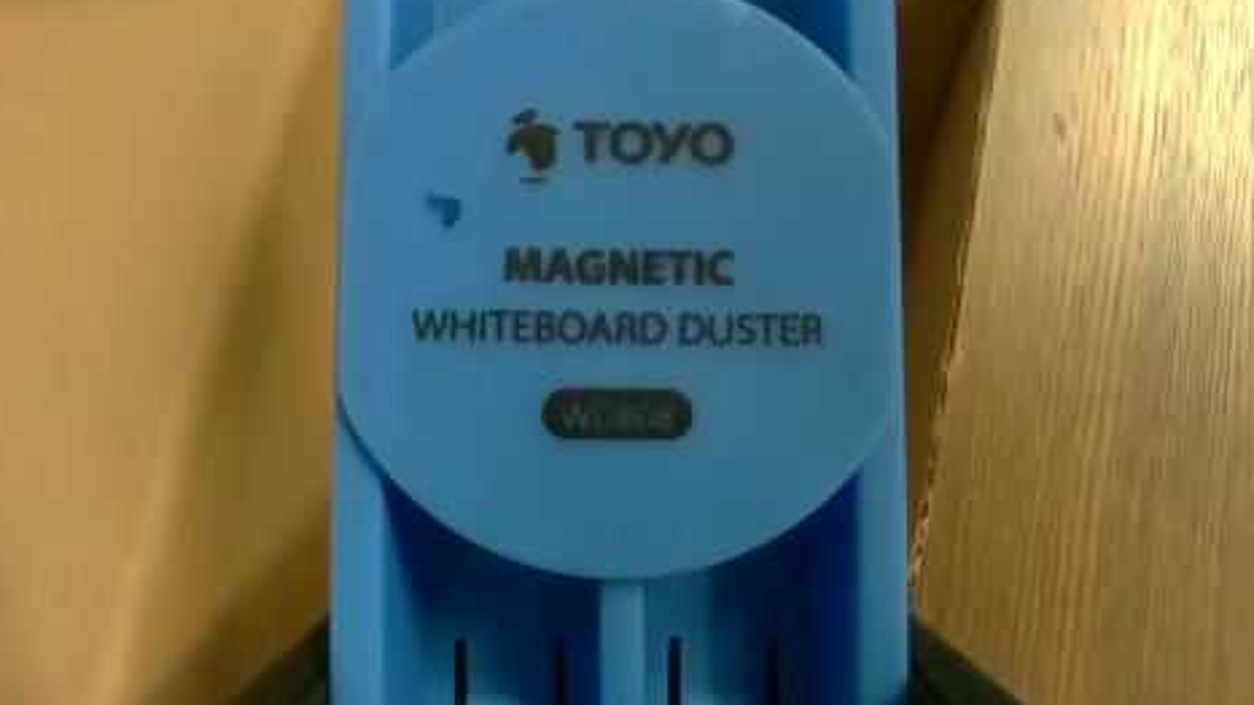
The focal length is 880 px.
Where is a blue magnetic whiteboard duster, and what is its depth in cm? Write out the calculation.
Pixel: (622, 499)
Opposite edges: (340, 339), (900, 339)
Size in the image = 900 - 340 = 560 px
Physical size ≈ 4.8 cm
Distance from the camera = focal length · physical size / size in the image = 880 · 4.8 / 560 = 7.5 cm
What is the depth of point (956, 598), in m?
0.229
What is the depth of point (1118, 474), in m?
0.228
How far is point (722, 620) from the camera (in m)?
0.087
